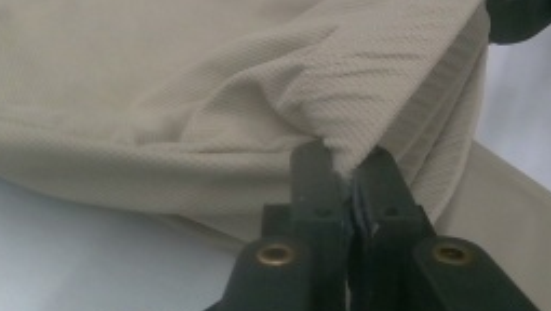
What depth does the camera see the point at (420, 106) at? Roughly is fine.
14 centimetres
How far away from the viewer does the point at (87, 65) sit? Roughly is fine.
20 centimetres
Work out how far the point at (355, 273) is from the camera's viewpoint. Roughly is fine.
9 centimetres
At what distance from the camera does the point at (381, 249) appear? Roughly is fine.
8 centimetres
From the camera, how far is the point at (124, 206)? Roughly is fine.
16 centimetres
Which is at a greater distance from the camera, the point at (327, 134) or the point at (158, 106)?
the point at (158, 106)
